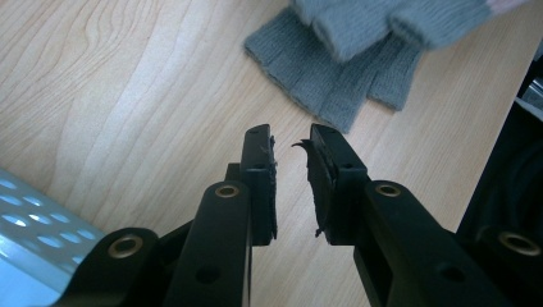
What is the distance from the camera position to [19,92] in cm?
16.2

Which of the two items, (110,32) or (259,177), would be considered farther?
(110,32)

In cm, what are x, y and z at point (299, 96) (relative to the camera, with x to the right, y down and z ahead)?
(1.9, -3.8, 18.6)

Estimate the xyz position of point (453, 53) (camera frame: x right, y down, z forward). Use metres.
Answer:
(0.148, -0.081, 0.222)

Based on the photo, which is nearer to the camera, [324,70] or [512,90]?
[324,70]

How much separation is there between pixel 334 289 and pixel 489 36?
242mm

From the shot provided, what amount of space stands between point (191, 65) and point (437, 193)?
0.192 meters

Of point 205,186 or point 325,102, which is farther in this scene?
point 325,102

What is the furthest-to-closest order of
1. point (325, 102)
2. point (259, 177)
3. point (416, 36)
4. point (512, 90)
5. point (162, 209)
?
point (512, 90)
point (325, 102)
point (162, 209)
point (416, 36)
point (259, 177)

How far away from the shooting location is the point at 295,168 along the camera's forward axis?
18.2cm

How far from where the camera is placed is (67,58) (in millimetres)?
170

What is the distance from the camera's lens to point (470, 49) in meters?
0.226

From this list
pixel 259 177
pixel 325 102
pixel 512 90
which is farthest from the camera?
pixel 512 90

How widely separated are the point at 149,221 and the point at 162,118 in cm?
6.3

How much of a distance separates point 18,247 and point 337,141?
102 millimetres

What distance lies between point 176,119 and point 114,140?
3.8cm

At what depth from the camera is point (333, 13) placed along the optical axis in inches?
5.34

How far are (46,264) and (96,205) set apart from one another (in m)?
0.085

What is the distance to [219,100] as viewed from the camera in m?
0.181

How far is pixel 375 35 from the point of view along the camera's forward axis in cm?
13.9

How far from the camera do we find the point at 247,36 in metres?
0.192

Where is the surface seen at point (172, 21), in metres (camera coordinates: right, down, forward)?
(-0.066, -0.089, 0.186)

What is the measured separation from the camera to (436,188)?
197 mm
